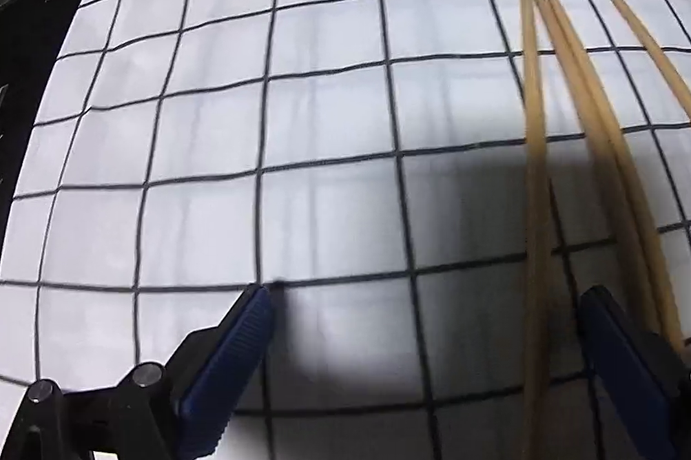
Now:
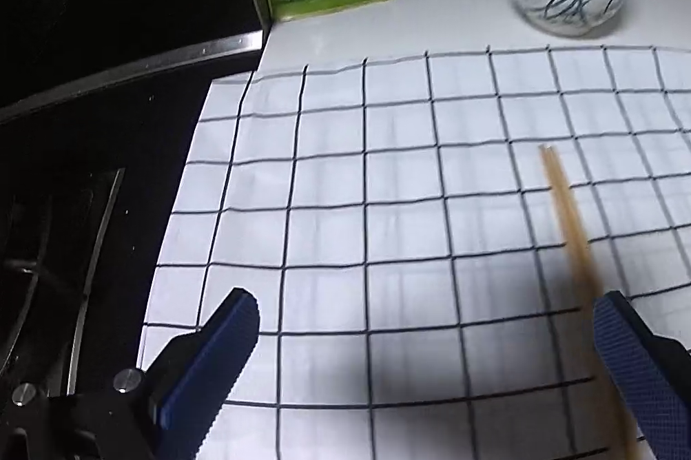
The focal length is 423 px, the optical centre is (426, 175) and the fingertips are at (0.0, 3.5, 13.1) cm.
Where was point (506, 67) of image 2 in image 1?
out of view
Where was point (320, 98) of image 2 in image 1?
out of view
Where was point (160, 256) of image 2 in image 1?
[17, 186]
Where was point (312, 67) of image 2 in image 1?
out of view
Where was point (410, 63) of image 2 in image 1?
out of view
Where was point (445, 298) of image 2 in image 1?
[386, 223]
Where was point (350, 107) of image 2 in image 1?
out of view
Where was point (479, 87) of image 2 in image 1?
out of view
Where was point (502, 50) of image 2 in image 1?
out of view
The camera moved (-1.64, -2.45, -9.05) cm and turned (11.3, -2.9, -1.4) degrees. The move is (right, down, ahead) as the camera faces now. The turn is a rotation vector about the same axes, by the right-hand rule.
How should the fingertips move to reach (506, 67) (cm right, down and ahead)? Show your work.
Match in image 1: out of view, so can't triangulate
Depth by eye ≈ 30.0 cm
Right of the camera ≈ 5.9 cm
Down from the camera ≈ -7.9 cm
Offset = (right, down, depth) - fingertips = (5.9, -7.9, 30.0) - (0.0, 3.5, 13.1) = (5.9, -11.4, 16.9) cm
Between the fingers? no
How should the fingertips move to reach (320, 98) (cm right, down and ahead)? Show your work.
Match in image 1: out of view, so can't triangulate
Depth by eye ≈ 29.3 cm
Right of the camera ≈ -7.6 cm
Down from the camera ≈ -5.5 cm
Offset = (right, down, depth) - fingertips = (-7.6, -5.5, 29.3) - (0.0, 3.5, 13.1) = (-7.6, -9.0, 16.2) cm
Between the fingers? no
